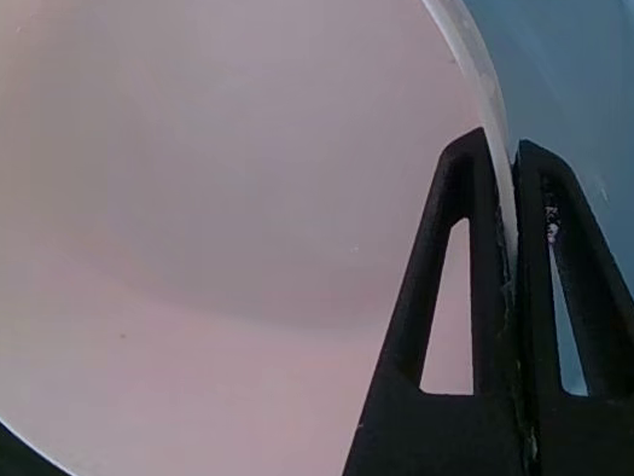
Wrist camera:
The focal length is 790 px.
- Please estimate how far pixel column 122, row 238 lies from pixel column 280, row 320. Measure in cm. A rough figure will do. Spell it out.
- four centimetres
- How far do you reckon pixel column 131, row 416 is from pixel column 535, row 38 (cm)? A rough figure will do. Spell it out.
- sixteen centimetres
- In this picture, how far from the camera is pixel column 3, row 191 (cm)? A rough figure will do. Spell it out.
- nineteen centimetres
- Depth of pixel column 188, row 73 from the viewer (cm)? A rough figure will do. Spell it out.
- nineteen centimetres
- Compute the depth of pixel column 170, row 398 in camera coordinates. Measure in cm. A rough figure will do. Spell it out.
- twenty centimetres
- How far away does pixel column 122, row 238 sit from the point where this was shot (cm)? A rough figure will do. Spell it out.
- twenty-one centimetres
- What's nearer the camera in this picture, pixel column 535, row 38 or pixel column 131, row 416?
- pixel column 131, row 416
